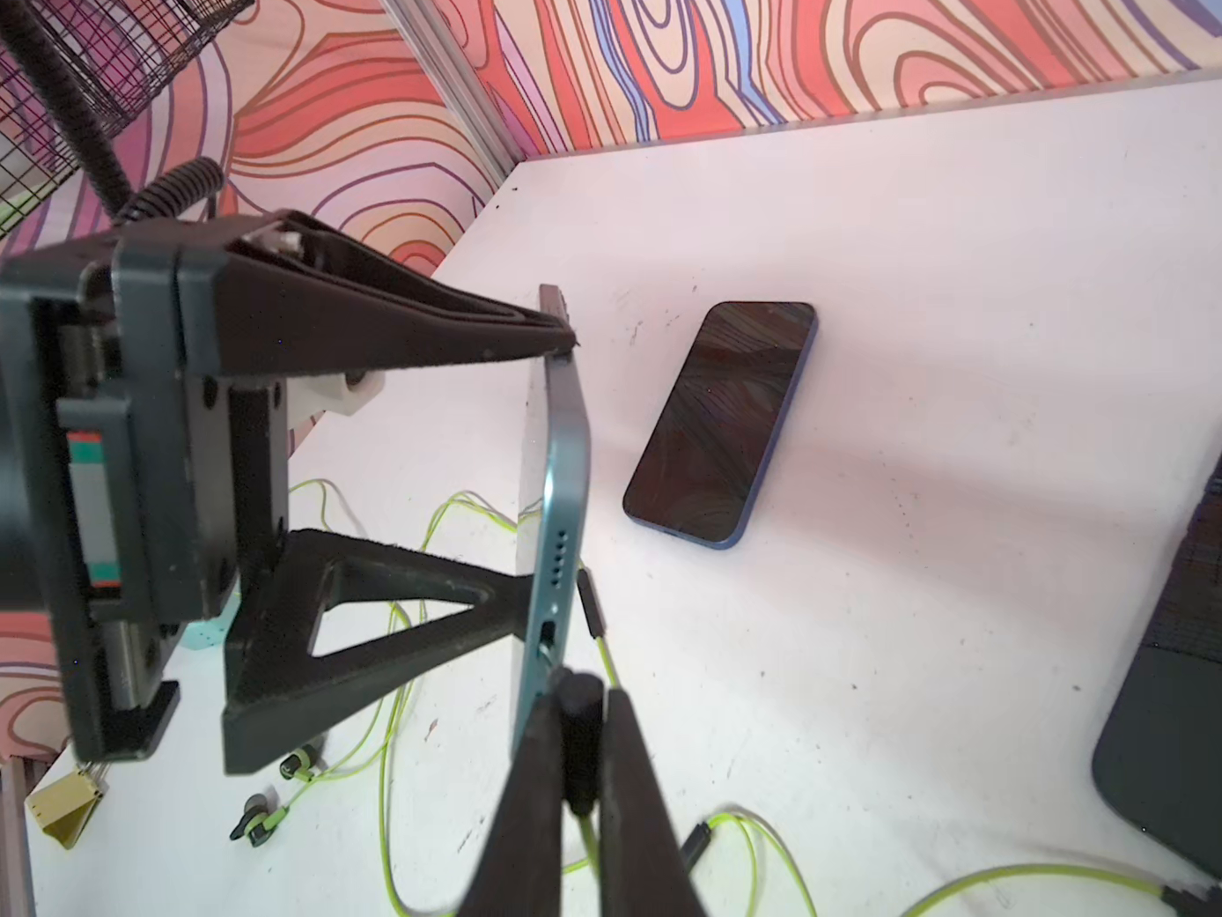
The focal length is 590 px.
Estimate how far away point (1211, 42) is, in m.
0.34
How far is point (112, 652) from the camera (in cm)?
12.7
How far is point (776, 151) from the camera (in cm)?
47.9
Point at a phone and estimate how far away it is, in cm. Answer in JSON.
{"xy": [701, 467], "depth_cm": 32.5}
